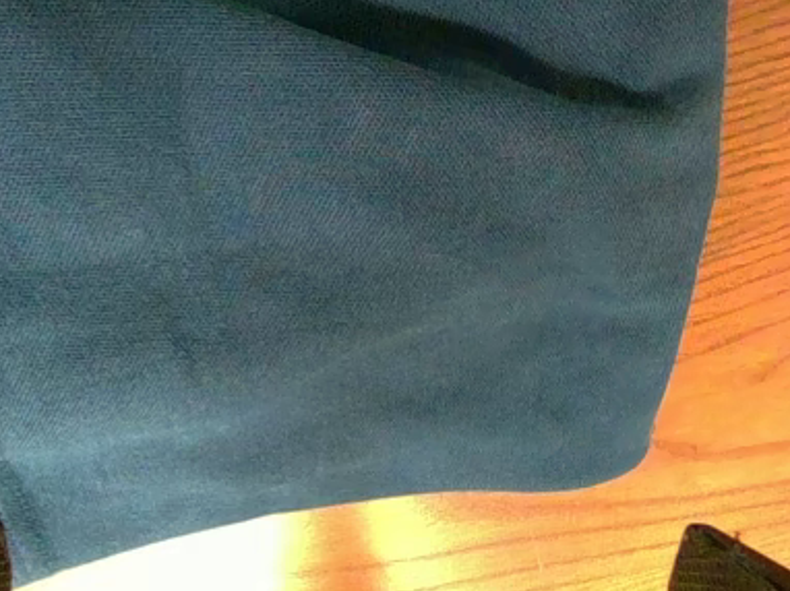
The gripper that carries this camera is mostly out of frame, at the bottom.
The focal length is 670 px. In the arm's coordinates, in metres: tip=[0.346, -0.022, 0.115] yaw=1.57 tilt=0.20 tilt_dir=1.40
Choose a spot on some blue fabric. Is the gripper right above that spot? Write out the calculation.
Blue fabric: at (230, 255)
Where the gripper would land: (271, 298)
Error right in the image: about -0.010 m
Error up in the image: about 0.013 m
Image right, in the arm's axes = (cos(yaw), sin(yaw)) = (cos(1.57), sin(1.57)) = (0.001, 1.000)
Image up, in the arm's axes = (-sin(yaw), cos(yaw)) = (-1.000, 0.001)
Move = error right * image right + error up * image up = -0.010 * (0.001, 1.000) + 0.013 * (-1.000, 0.001) = (-0.013, -0.010) m
Target = tip + move = (0.346, -0.022) + (-0.013, -0.010) = (0.333, -0.032) m
Length of the move = sqrt((-0.013)^2 + (-0.010)^2) = 0.016 m
Lined up (within 0.02 m)? 0.016 < 0.02, so yes
